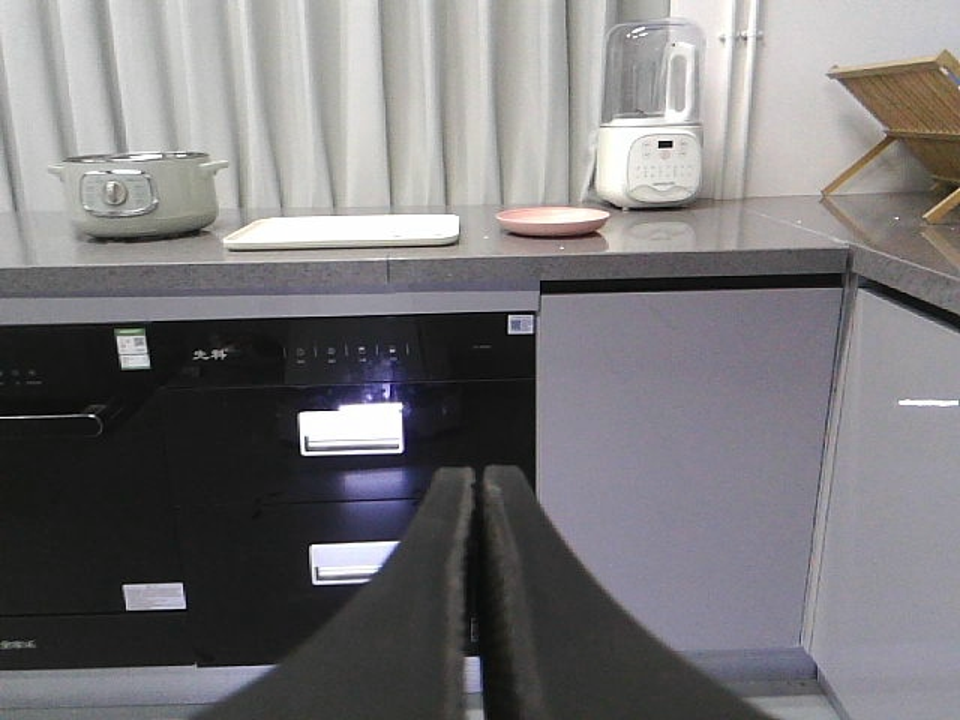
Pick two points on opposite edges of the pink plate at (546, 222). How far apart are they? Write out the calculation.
True size ≈ 17.2 cm
Edges: (500, 222), (603, 222)
Apparent size = 603 - 500 = 103 px
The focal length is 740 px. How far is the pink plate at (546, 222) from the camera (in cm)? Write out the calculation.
Depth = focal length · true size / apparent size = 740 · 17.2 / 103 = 123.6 cm
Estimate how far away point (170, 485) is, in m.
1.195
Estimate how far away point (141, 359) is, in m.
1.128
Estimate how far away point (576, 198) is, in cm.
171.6
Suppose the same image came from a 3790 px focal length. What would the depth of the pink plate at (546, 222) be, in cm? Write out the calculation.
Depth = focal length · true size / apparent size = 3790 · 17.2 / 103 = 632.9 cm
